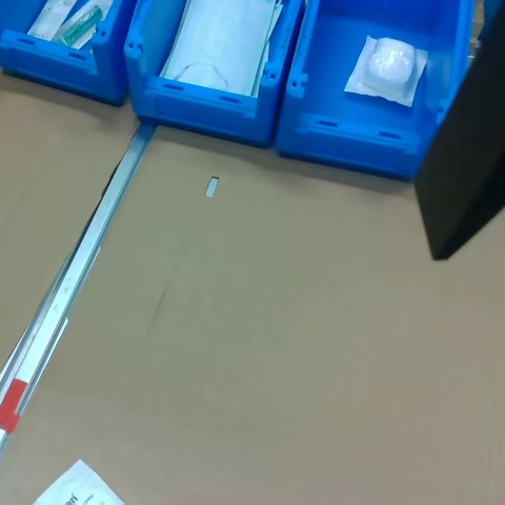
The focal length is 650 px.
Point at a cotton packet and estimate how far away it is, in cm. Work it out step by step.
Position in the image: (389, 67)
Edges: (358, 61), (418, 81)
Size in the image = √((418 − 358)² + (81 − 61)²) = 63 px
True size ≈ 6.7 cm
Distance from the camera = focal length × true size ÷ size in the image = 650 × 6.7 ÷ 63 = 69.1 cm
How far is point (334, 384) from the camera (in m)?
0.541
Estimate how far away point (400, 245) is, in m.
0.621
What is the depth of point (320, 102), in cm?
70.3
